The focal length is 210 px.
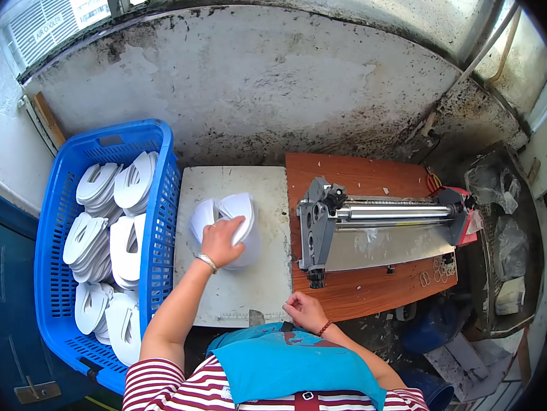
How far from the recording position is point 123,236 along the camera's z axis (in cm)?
51.7

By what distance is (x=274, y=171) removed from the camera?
0.753 meters

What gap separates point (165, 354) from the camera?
0.254 meters

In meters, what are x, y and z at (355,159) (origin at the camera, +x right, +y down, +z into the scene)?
(0.336, -0.183, 0.799)

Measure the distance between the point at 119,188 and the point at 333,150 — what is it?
904 millimetres

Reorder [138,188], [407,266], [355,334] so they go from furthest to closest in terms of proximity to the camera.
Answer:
[355,334] > [407,266] > [138,188]

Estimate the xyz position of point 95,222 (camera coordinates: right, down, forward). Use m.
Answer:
(-0.644, 0.067, 0.558)

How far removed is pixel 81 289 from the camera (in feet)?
1.780

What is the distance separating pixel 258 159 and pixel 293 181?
0.307 metres

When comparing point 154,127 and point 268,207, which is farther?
point 268,207

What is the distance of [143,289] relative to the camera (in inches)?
14.88

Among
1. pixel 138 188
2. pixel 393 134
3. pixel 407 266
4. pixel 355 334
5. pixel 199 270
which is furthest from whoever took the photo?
pixel 355 334

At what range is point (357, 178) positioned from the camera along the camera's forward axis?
0.778 meters

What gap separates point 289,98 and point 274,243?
0.481m

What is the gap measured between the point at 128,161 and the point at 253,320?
733 mm

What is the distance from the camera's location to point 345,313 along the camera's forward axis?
59.0 centimetres

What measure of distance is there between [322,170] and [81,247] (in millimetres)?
952

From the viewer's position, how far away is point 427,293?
638 millimetres

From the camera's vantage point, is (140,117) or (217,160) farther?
(217,160)

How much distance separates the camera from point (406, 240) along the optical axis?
493 millimetres

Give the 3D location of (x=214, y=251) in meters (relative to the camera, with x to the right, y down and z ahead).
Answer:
(-0.125, 0.098, 0.429)

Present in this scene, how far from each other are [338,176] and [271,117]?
33.5cm

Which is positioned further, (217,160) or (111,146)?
(217,160)
